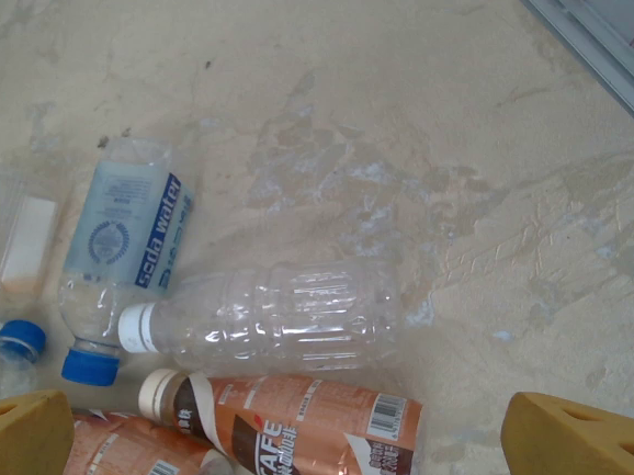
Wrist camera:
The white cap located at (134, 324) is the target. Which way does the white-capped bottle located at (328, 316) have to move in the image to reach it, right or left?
left
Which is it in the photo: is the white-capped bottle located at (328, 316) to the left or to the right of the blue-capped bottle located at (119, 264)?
right
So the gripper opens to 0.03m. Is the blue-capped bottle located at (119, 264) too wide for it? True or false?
true
